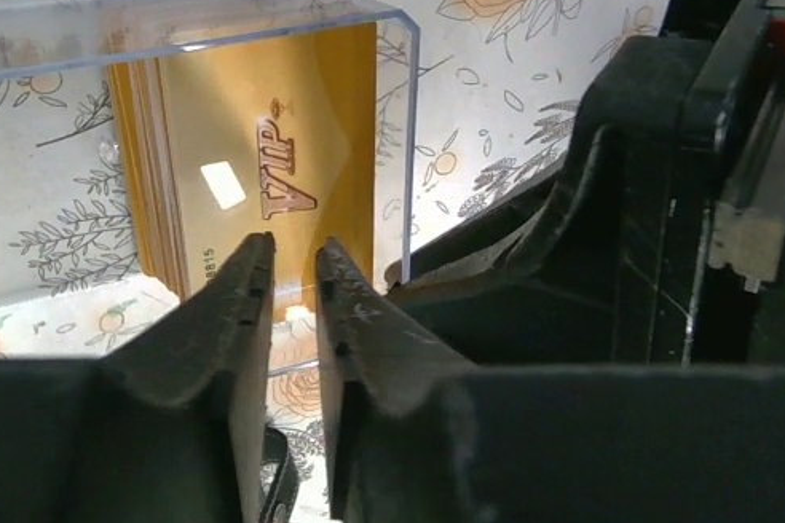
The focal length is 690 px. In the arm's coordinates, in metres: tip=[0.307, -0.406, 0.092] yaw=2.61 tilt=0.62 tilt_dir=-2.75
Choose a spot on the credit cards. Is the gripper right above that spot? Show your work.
Credit cards: at (260, 155)
Going straight down, the gripper lands at: (245, 192)
Error right in the picture ≈ 0.005 m
Error up in the picture ≈ 0.010 m
Picture right, in the arm's axes = (cos(yaw), sin(yaw)) = (cos(2.61), sin(2.61)) = (-0.862, 0.507)
Picture up, in the arm's axes = (-sin(yaw), cos(yaw)) = (-0.507, -0.862)
Move = error right * picture right + error up * picture up = 0.005 * (-0.862, 0.507) + 0.010 * (-0.507, -0.862) = (-0.009, -0.006) m
Target = tip + move = (0.307, -0.406) + (-0.009, -0.006) = (0.298, -0.412) m
Length of the move = sqrt((-0.009)^2 + (-0.006)^2) = 0.011 m
Lined up (within 0.02 m)? 0.011 < 0.02, so yes
